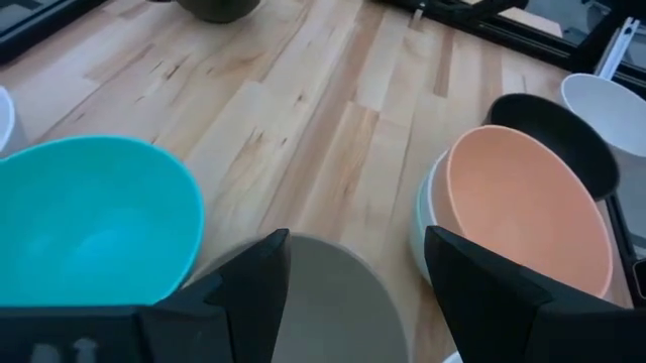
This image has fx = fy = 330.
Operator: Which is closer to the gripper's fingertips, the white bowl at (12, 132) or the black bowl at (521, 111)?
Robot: white bowl
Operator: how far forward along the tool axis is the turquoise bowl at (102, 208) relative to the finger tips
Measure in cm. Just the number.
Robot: 14.3
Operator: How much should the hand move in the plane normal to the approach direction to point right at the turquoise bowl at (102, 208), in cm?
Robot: 19.1 left, then 5.2 down
